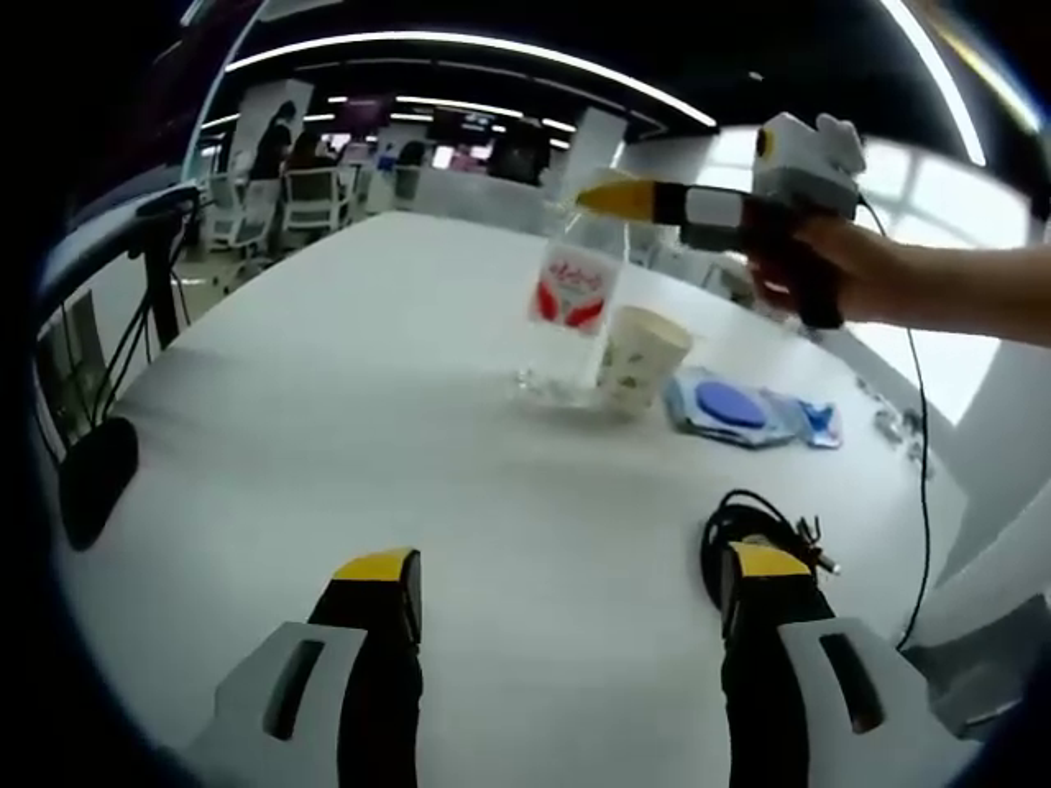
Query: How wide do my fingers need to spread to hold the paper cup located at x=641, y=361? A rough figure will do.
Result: 0.05 m.
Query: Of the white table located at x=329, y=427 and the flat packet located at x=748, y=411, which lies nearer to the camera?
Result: The white table.
